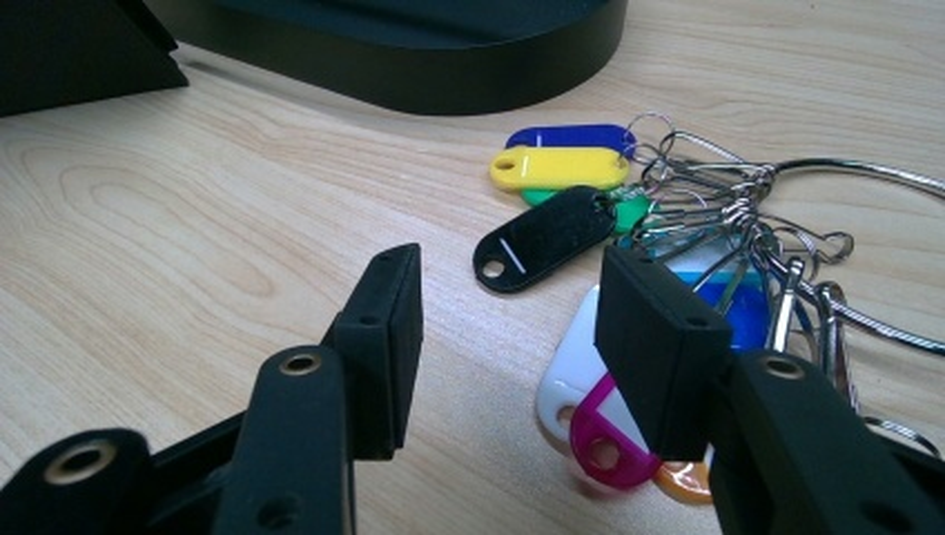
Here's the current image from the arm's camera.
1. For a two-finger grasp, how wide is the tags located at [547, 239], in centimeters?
About 2.1 cm.
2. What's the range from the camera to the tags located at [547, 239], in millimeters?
About 147 mm.
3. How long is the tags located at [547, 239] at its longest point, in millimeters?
About 47 mm.
